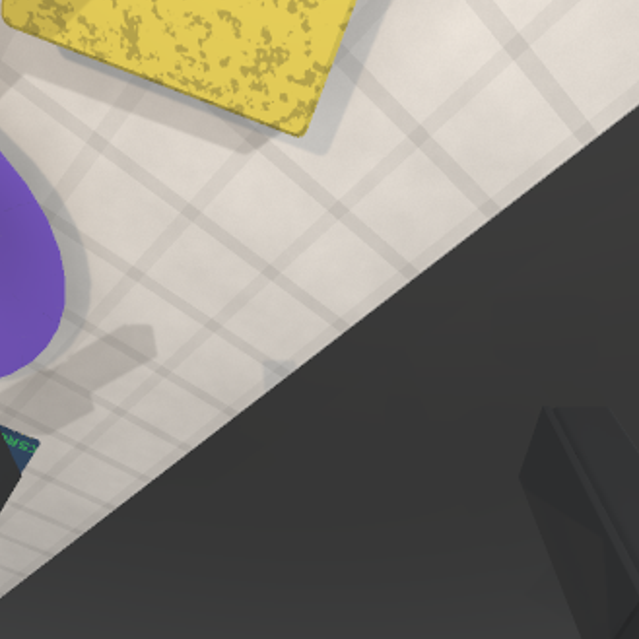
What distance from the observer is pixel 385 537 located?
69.56 inches

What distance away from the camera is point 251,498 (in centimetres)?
164.1

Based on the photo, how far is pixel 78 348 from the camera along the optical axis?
27.7cm

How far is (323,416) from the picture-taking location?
1376 millimetres

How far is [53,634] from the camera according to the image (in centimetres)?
236.1

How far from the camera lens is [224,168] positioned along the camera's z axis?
0.203m

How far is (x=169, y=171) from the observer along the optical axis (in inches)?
8.08

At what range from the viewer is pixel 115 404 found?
0.307 metres

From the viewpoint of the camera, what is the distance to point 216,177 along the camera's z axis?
0.206 metres
